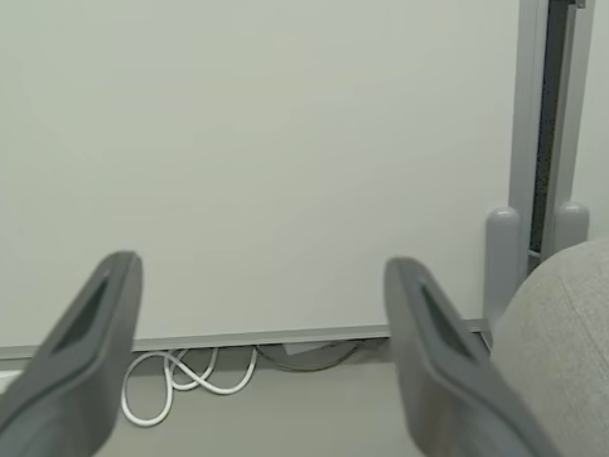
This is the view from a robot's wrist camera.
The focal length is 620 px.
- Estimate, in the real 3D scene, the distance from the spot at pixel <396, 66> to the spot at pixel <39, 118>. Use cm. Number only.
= 42.5
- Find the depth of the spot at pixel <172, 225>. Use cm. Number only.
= 79.5
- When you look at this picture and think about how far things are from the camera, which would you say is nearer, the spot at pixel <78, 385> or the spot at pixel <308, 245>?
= spot at pixel <78, 385>
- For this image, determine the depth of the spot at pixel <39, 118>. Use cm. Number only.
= 73.2
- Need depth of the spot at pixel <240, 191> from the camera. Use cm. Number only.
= 77.2
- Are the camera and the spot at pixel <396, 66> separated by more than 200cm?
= no
